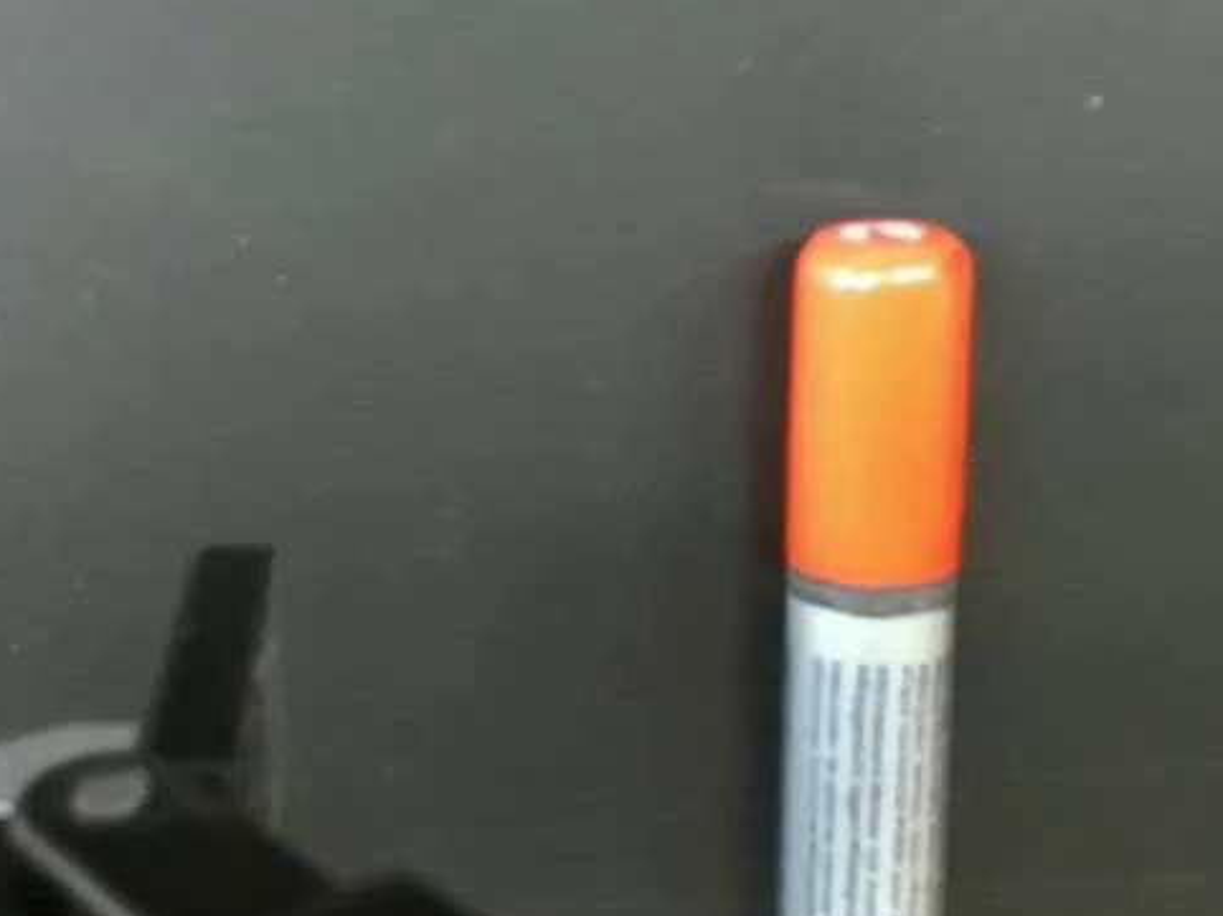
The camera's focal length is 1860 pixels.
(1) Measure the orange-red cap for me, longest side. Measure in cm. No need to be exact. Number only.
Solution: 4
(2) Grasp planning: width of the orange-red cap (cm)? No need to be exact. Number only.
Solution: 2
